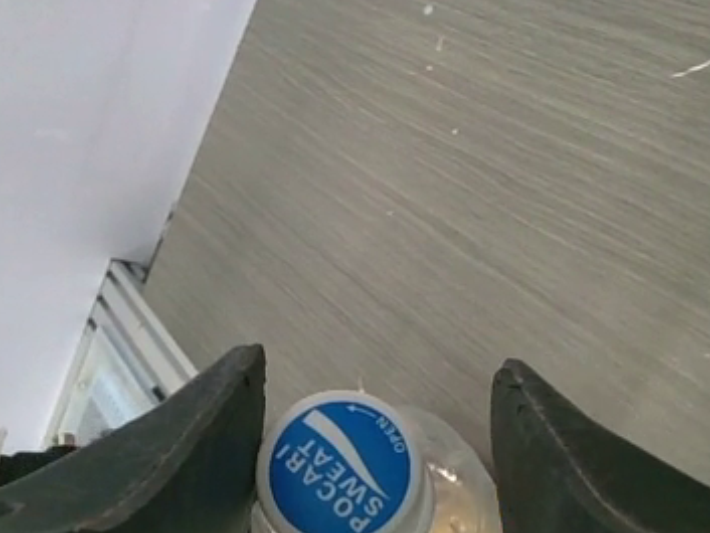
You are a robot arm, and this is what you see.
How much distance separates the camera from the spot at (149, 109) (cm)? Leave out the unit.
77.8
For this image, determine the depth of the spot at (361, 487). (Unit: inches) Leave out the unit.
5.3
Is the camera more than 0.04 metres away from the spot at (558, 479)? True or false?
True.
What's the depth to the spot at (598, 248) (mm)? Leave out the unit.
420
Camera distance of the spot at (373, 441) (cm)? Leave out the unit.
13.7
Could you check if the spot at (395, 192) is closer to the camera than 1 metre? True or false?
True.
